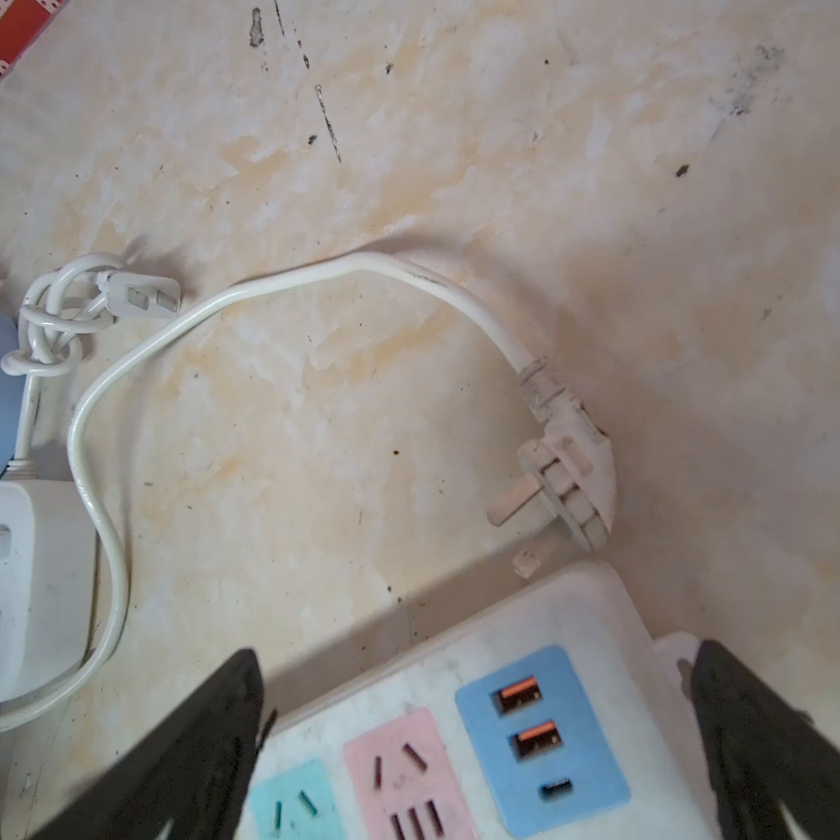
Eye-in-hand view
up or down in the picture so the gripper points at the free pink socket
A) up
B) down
B
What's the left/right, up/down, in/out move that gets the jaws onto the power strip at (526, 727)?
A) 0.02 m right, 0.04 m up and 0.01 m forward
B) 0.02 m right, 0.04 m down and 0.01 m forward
B
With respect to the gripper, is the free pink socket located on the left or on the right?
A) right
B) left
B
